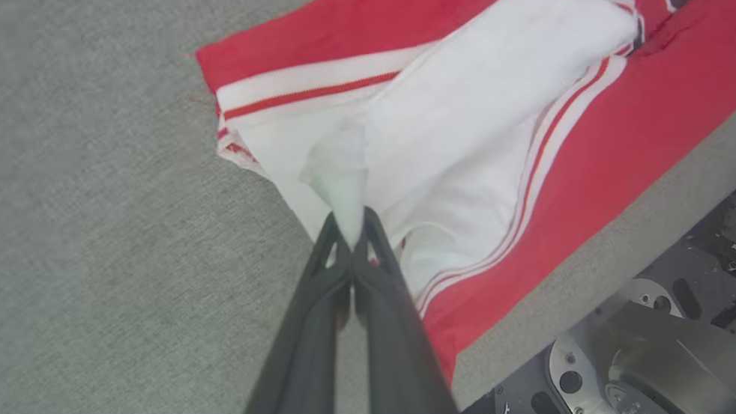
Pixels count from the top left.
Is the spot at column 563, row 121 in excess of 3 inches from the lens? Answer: yes
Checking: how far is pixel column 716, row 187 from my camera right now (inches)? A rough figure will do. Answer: 9
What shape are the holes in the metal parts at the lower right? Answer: Some round, some elongated slots
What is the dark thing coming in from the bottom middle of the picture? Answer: It's a gripper with two dark fingers, pinching a bit of fabric.
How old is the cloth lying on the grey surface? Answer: I can't tell the cloth's age from this photo.
